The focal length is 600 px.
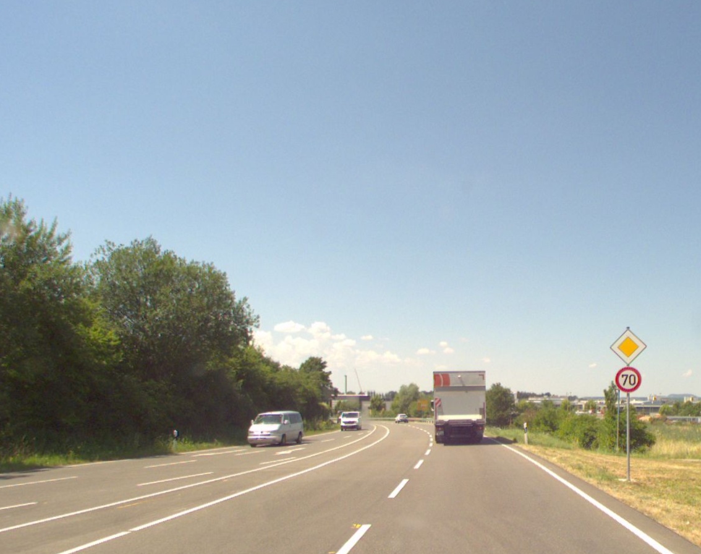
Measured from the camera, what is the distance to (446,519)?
774 centimetres

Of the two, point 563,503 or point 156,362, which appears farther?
point 156,362

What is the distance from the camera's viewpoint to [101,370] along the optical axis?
103 ft

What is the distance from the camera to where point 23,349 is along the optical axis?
97.2 ft

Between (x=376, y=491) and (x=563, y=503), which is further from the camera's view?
(x=376, y=491)

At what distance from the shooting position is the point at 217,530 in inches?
313

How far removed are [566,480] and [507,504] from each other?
3448mm

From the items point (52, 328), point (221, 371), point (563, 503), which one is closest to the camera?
point (563, 503)

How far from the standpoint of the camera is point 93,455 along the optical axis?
2775 cm

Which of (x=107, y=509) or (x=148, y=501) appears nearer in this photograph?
(x=107, y=509)

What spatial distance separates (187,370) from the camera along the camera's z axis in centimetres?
3895

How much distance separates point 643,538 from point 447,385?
2200cm

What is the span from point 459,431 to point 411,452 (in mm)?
6382

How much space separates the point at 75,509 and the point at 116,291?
3173 centimetres

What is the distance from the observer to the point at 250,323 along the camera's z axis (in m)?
41.6

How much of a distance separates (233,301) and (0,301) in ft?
60.1

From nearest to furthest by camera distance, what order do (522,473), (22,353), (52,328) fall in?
1. (522,473)
2. (22,353)
3. (52,328)

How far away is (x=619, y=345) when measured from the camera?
12.8 m

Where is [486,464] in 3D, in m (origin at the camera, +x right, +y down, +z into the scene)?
(3.88, 5.22, 16.23)

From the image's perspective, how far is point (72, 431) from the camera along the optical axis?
3250 cm

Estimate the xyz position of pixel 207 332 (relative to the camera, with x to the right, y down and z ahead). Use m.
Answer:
(-9.02, 3.82, 41.82)

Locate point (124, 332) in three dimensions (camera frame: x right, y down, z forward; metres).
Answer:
(-12.16, 3.33, 36.27)

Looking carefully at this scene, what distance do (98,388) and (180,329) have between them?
526cm
